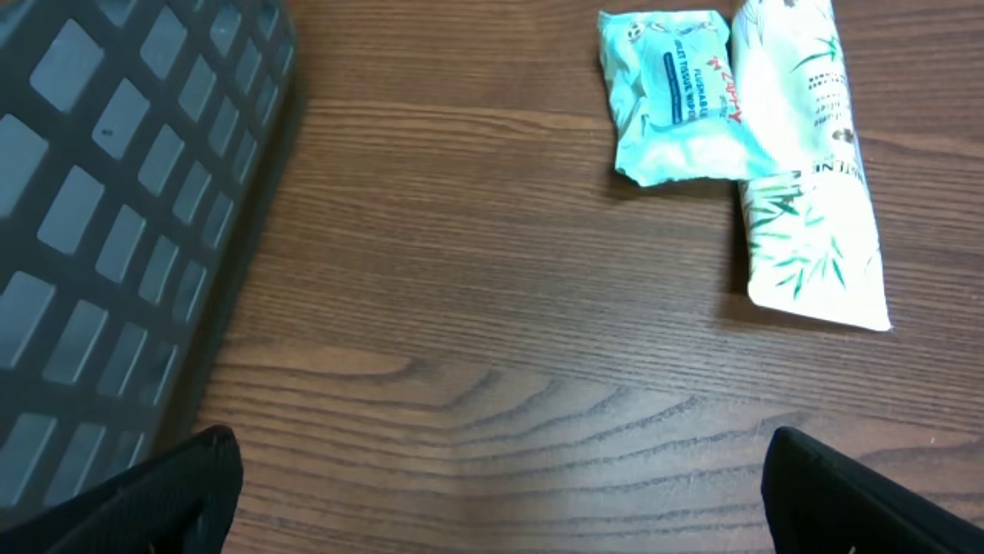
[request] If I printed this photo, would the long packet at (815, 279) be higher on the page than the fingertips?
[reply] yes
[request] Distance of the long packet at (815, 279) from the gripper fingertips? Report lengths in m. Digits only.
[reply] 0.198
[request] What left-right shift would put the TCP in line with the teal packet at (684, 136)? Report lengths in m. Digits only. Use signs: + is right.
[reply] 0.096
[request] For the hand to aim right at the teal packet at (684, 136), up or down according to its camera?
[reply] up
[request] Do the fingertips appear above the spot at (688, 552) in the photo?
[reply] yes
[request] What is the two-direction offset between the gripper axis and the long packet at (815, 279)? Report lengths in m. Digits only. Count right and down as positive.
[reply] (0.146, 0.027)
